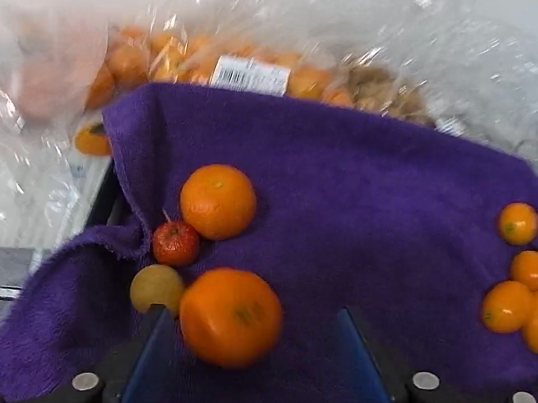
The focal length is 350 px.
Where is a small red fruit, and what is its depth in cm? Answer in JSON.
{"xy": [175, 241], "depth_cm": 16.6}
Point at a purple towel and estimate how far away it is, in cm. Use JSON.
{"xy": [377, 215], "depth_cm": 21.9}
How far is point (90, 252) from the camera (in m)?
0.138
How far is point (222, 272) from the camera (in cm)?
14.2
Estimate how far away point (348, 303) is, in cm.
17.8
